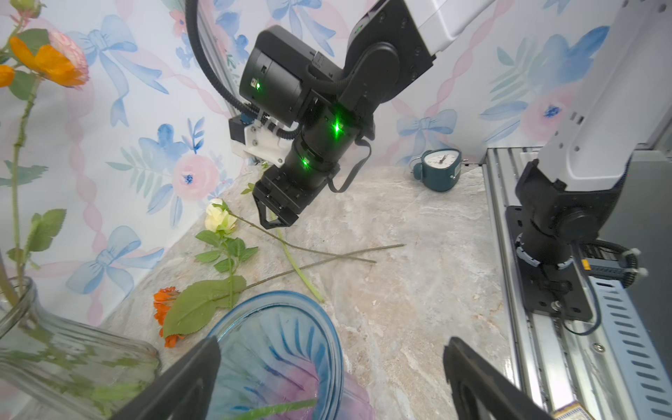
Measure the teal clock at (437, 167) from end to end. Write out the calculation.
Actual span ≈ 9.1 cm
Endpoints: (437, 149), (437, 191)
Span in pixels = 191 − 149 = 42 px
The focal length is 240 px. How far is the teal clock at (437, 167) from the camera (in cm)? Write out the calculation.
Distance = focal length × actual span ÷ span in pixels = 240 × 9.1 ÷ 42 = 52.0 cm
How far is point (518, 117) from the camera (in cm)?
52.6
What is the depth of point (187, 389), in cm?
7.2
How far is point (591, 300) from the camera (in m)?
0.32
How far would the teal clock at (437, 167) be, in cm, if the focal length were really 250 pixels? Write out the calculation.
Distance = focal length × actual span ÷ span in pixels = 250 × 9.1 ÷ 42 = 54.2 cm
